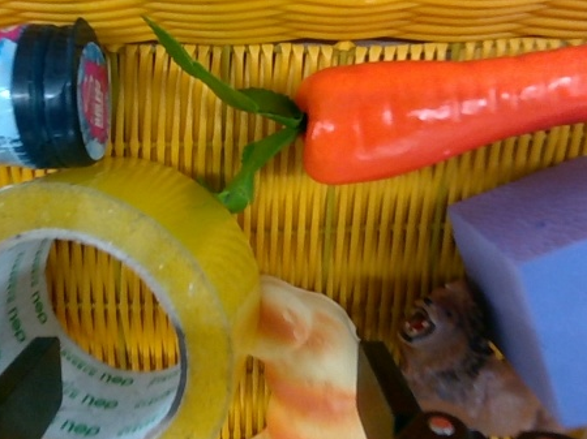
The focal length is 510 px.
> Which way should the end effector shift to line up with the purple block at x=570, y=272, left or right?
The lateral correction needed for the purple block at x=570, y=272 is to the right.
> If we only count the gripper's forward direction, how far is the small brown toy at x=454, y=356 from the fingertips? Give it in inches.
The approach-axis offset between the TCP and the small brown toy at x=454, y=356 is 1.0 inches.
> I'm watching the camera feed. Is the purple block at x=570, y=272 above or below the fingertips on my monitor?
The purple block at x=570, y=272 appears above the fingertips in the image.
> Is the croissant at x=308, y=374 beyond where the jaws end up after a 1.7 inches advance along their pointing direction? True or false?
false
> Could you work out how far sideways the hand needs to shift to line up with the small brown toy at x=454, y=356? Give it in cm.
Lining my fingers up with the small brown toy at x=454, y=356 takes a sideways move of 9.0 centimeters to the right.
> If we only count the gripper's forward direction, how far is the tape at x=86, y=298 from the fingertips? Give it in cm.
In the pointing direction, the distance still to close between the jaws and the tape at x=86, y=298 is 5.2 centimeters.
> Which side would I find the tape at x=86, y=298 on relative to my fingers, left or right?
The tape at x=86, y=298 is positioned to the gripper's left.
